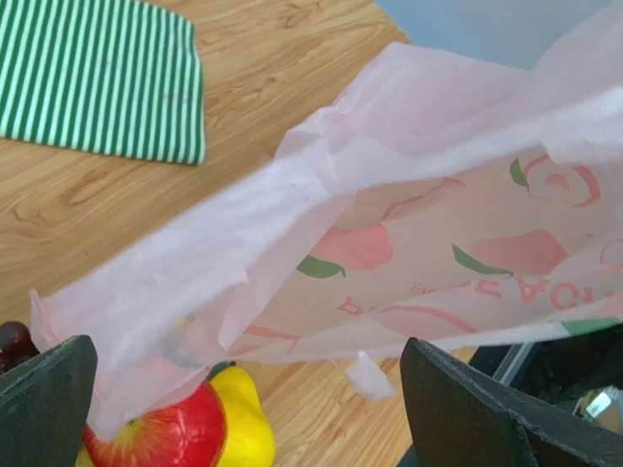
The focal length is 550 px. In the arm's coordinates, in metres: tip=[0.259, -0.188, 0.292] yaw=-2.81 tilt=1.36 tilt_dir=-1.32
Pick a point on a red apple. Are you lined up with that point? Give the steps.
Red apple: pixel (154, 462)
Where the gripper would land if it went straight down: (140, 451)
Offset right in the picture ≈ 0.008 m
Offset up in the picture ≈ -0.006 m
Picture right, in the arm's axes = (cos(yaw), sin(yaw)) = (cos(-2.81), sin(-2.81)) = (-0.946, -0.326)
Picture up, in the arm's axes = (-sin(yaw), cos(yaw)) = (0.326, -0.946)
Move = offset right × picture right + offset up × picture up = 0.008 × (-0.946, -0.326) + (-0.006) × (0.326, -0.946) = (-0.010, 0.003) m
New position = tip + move = (0.259, -0.188) + (-0.010, 0.003) = (0.249, -0.185) m
Length of the move = √((-0.010)² + 0.003²) = 0.010 m
Lined up (within 0.02 m)? 0.010 < 0.02, so yes
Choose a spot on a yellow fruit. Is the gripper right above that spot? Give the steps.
Yellow fruit: pixel (248, 453)
Where the gripper would land if it went straight down: (140, 451)
Offset right in the picture ≈ 0.078 m
Offset up in the picture ≈ 0.012 m
Picture right, in the arm's axes = (cos(yaw), sin(yaw)) = (cos(-2.81), sin(-2.81)) = (-0.946, -0.326)
Picture up, in the arm's axes = (-sin(yaw), cos(yaw)) = (0.326, -0.946)
Move = offset right × picture right + offset up × picture up = 0.078 × (-0.946, -0.326) + 0.012 × (0.326, -0.946) = (-0.070, -0.037) m
New position = tip + move = (0.259, -0.188) + (-0.070, -0.037) = (0.189, -0.225) m
Length of the move = √((-0.070)² + (-0.037)²) = 0.079 m
Lined up (within 0.02 m)? 0.079 ≥ 0.02, so no
